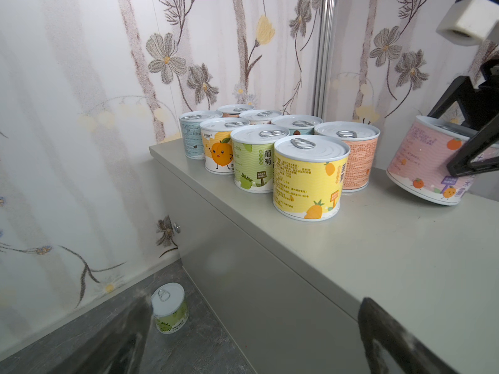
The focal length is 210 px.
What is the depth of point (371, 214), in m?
0.213
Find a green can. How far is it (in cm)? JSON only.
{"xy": [253, 139], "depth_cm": 24.4}
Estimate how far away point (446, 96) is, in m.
0.236
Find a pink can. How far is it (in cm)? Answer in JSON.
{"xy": [434, 139], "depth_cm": 19.8}
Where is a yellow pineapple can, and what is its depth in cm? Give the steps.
Location: (309, 157)
Opposite edges: (273, 177), (343, 178)
Span in the image = √((343 − 273)² + (178 − 177)²) = 70 px
Physical span ≈ 6.6 cm
Depth = focal length × physical span / span in the image = 210 × 6.6 / 70 = 19.8 cm
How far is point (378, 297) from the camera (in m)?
0.138
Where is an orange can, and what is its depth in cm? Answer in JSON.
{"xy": [359, 135], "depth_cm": 23.9}
